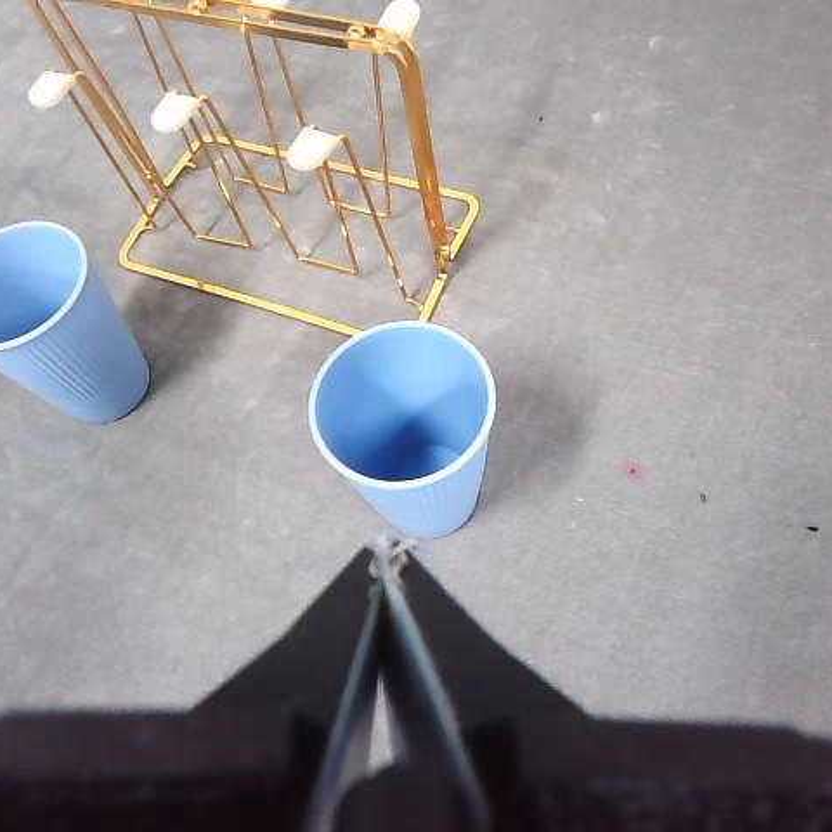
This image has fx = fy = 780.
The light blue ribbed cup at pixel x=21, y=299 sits 46.0 centimeters from the camera.
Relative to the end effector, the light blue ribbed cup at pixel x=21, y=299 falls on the left.
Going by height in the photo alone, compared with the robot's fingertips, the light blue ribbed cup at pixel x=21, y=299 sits higher.
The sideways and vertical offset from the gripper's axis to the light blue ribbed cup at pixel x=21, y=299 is 21.7 centimeters left and 3.2 centimeters down.
